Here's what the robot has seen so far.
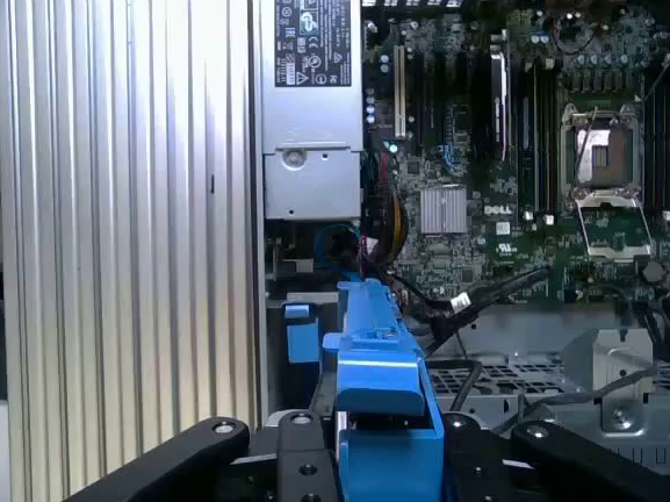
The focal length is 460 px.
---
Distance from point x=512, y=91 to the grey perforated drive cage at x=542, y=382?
0.266 metres

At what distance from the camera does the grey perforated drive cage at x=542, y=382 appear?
0.400 metres

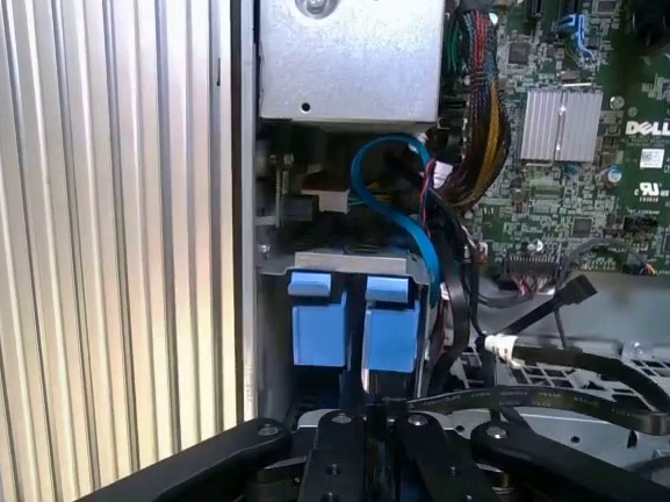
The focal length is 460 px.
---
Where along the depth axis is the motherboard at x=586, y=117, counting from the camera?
0.271 metres

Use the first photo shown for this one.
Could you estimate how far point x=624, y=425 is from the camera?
0.372 metres

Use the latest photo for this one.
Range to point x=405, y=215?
0.229 metres

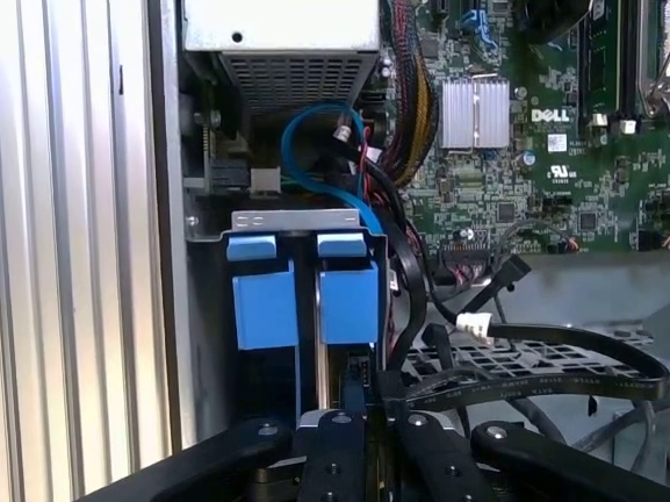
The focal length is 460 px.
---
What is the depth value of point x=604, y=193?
0.309 metres

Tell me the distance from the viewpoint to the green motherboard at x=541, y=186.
0.304 metres

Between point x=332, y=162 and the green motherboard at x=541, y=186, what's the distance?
0.157 metres

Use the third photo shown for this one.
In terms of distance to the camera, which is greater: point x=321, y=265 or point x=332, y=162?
point x=332, y=162

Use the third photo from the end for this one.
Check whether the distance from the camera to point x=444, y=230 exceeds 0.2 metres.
yes

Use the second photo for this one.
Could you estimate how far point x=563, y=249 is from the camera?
0.300 metres

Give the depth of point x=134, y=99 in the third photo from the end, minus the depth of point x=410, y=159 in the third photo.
0.231 metres

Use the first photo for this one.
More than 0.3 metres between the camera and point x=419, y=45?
yes

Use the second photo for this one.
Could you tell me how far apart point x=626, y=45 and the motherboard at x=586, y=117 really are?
0.048 metres

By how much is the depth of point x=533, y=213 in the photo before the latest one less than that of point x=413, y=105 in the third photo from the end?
0.138 metres

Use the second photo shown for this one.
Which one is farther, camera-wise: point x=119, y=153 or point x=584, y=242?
point x=119, y=153

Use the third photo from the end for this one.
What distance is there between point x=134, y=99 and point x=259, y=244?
0.271 metres

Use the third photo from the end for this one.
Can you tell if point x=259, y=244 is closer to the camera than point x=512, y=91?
yes

